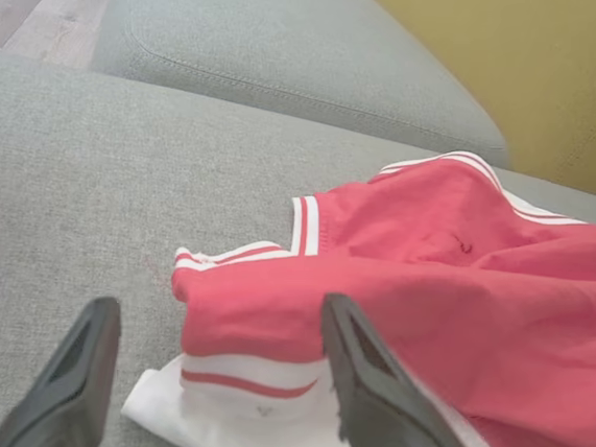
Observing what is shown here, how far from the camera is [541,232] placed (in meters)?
0.311

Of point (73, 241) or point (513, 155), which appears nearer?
point (73, 241)

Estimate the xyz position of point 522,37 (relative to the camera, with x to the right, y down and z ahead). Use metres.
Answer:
(0.339, -0.283, 0.858)

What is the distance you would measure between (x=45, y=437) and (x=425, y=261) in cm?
22.6

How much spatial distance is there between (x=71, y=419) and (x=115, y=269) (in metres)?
0.151

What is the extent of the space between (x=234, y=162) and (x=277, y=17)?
1.478 feet

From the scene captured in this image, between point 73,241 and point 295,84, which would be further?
point 295,84

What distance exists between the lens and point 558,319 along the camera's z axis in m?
0.230

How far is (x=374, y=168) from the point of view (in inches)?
15.65

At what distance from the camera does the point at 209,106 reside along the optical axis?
0.407 meters

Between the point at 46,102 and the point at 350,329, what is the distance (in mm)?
289

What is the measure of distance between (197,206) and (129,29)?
1.355ft

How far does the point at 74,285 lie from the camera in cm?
19.9

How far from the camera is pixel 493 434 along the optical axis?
0.654 ft

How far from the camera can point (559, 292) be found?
221mm

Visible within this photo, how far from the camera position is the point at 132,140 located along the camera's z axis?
12.06 inches

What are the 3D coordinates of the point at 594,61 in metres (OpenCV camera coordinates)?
(0.375, -0.206, 0.724)

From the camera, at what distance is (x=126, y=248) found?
22.6 centimetres

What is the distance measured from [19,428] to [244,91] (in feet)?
1.814

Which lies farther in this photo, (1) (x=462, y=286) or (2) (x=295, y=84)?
(2) (x=295, y=84)

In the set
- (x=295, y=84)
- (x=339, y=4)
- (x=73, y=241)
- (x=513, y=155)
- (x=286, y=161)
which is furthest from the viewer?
(x=339, y=4)

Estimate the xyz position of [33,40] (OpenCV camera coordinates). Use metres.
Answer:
(-0.673, -0.474, 1.252)

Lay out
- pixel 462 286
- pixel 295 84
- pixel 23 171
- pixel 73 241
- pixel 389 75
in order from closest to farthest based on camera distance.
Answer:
pixel 462 286 → pixel 73 241 → pixel 23 171 → pixel 295 84 → pixel 389 75
